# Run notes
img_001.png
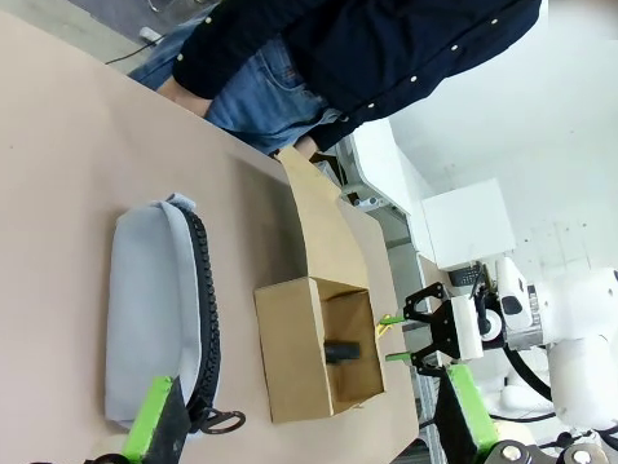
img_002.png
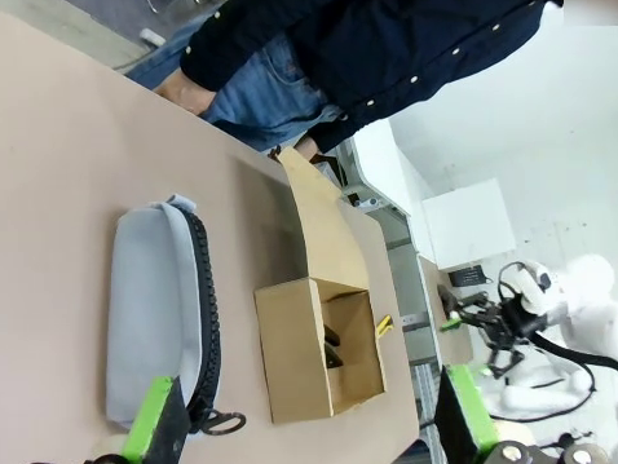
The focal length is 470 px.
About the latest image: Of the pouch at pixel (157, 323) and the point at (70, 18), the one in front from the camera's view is the pouch at pixel (157, 323).
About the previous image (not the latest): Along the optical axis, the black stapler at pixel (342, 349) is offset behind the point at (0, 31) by 15.9 in.
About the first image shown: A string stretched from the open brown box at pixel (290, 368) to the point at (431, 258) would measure 74.4 in.
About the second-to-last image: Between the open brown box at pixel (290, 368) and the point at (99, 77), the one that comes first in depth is the point at (99, 77).
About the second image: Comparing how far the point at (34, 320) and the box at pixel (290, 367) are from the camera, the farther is the box at pixel (290, 367).
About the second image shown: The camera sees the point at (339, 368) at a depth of 31.3 in.
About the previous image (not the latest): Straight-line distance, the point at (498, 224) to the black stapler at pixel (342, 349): 72.8 in.
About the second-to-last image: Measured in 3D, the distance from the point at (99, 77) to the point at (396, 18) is 17.1 in.
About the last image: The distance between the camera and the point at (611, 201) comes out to 119.3 in.
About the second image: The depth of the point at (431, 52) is 27.1 in.
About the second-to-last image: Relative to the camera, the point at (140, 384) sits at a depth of 13.8 in.
